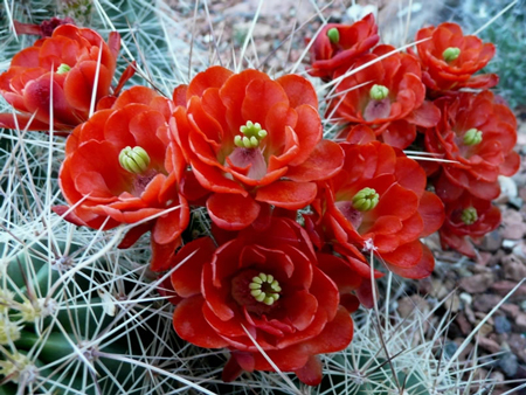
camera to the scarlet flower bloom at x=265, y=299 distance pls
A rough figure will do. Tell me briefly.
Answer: Close to 22 cm.
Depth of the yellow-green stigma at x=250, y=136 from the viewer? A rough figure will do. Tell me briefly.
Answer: 22 cm from the camera.
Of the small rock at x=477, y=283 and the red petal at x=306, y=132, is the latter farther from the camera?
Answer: No.
